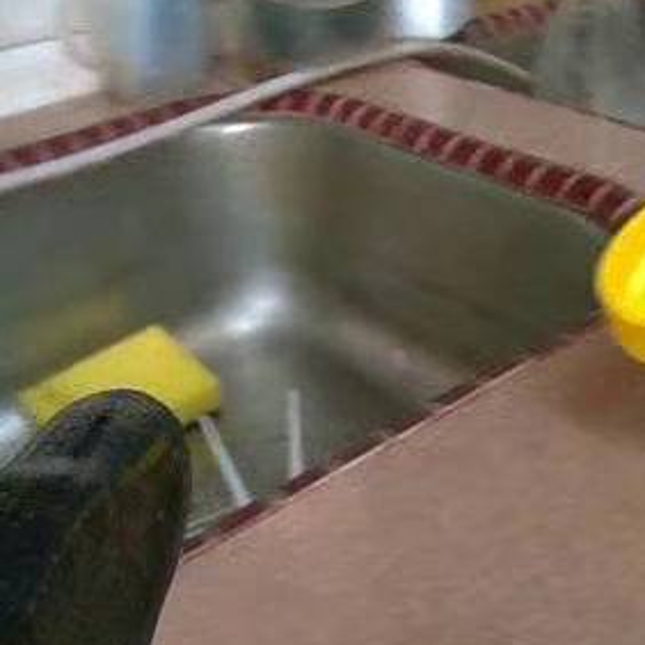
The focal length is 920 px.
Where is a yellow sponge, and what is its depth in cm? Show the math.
Position in the image: (152, 364)
Opposite edges: (56, 374), (214, 376)
Size in the image = sqrt((214 - 56)^2 + (376 - 374)^2) = 158 px
Real size: about 9.2 cm
Distance = focal length * real size / size in the image = 920 * 9.2 / 158 = 53.6 cm
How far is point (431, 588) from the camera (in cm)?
22.1
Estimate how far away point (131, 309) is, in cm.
55.9
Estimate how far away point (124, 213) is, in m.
0.530
